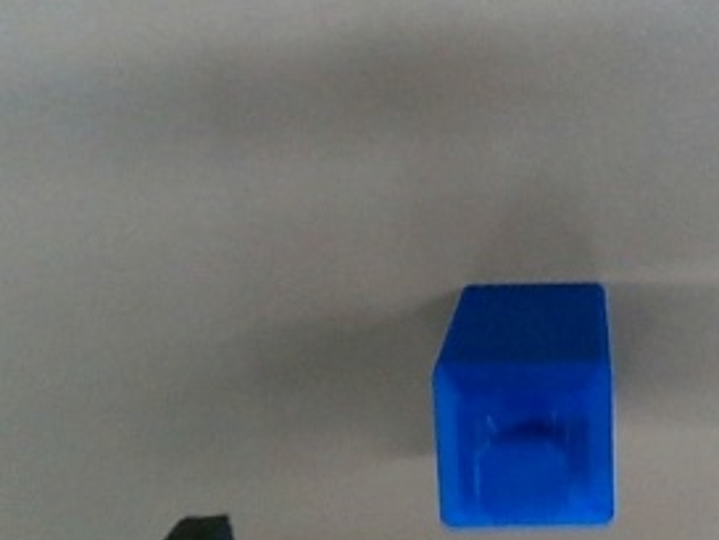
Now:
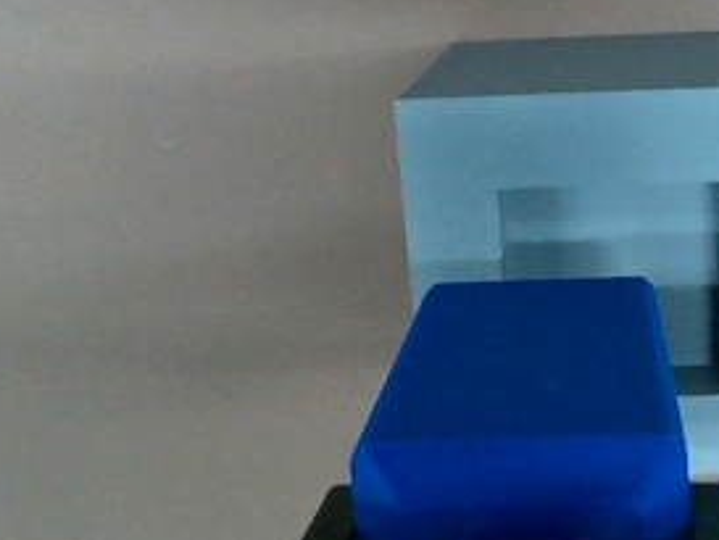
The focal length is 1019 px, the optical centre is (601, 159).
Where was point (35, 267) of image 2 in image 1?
[502, 162]
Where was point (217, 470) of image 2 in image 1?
[672, 364]
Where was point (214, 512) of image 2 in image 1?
[667, 409]
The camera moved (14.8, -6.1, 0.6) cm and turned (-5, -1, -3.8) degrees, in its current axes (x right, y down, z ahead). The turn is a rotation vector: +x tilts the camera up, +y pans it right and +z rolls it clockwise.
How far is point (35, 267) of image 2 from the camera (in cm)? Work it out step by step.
Same point in image 1: (502, 162)
Lens distortion: small
Without the rotation = (502, 162) rotated by (5, 1, 3.8) degrees = (523, 67)
Parallax in x = 523 − 35 = 488 px
Pixels from centre = 523 − 601 = -78 px
Depth = (focal length × move right − pixels from centre × move ahead) ÷ parallax = (1019 × 14.8 − (-78) × 0.6) ÷ 488 = (15081.2 − (-46.8)) ÷ 488 = 15128 ÷ 488 = 31.0 cm
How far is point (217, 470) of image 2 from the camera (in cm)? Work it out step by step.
Same point in image 1: (672, 364)
Lens distortion: small
Without the rotation = (672, 364) rotated by (5, 1, 3.8) degrees = (678, 278)
Parallax in x = 678 − 217 = 461 px
Pixels from centre = 678 − 601 = 77 px
Depth = (focal length × move right − pixels from centre × move ahead) ÷ parallax = (1019 × 14.8 − 77 × 0.6) ÷ 461 = (15081.2 − 46.2) ÷ 461 = 15035 ÷ 461 = 32.6 cm
